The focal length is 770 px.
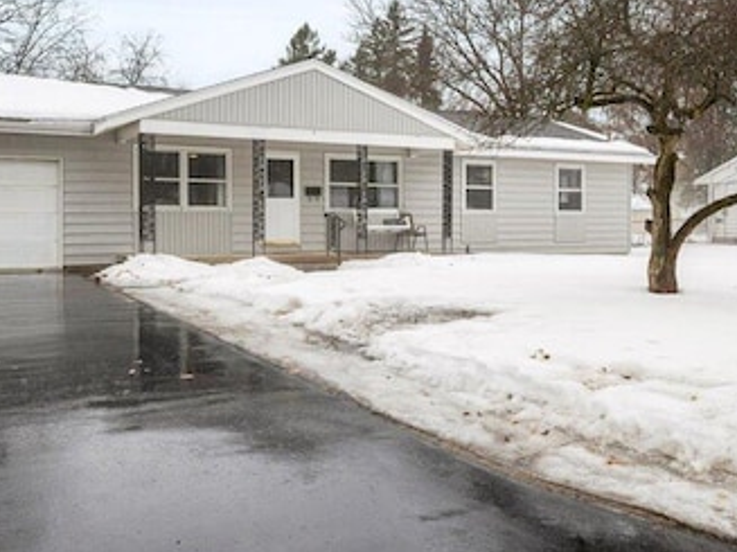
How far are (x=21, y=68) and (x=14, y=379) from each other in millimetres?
27651

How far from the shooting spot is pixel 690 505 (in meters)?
3.45

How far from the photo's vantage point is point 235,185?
53.3 feet

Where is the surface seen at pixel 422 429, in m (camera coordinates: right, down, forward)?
(0.32, 0.90, 4.71)

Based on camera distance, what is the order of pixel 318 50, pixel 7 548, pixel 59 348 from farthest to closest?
pixel 318 50, pixel 59 348, pixel 7 548

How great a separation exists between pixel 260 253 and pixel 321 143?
2592mm

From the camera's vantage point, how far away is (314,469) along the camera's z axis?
3970mm

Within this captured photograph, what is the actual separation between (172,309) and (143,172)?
618cm

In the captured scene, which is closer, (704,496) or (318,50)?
(704,496)

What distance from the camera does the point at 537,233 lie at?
19871mm

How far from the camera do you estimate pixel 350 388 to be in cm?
569

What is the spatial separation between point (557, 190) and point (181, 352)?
15.0m

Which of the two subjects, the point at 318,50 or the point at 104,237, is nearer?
the point at 104,237

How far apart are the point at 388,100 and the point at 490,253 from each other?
14.7ft

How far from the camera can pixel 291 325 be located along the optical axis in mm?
8326

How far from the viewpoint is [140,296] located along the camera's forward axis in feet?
36.0

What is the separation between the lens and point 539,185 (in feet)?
65.0

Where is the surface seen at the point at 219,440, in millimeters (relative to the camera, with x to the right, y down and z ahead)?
(-839, 915, 4436)

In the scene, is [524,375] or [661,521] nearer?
[661,521]

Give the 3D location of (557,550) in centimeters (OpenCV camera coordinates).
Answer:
(72, 104, 306)

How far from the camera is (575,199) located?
20470mm

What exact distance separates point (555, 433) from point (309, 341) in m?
3.42

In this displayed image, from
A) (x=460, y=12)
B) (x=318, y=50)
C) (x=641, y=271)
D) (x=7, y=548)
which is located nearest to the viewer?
(x=7, y=548)
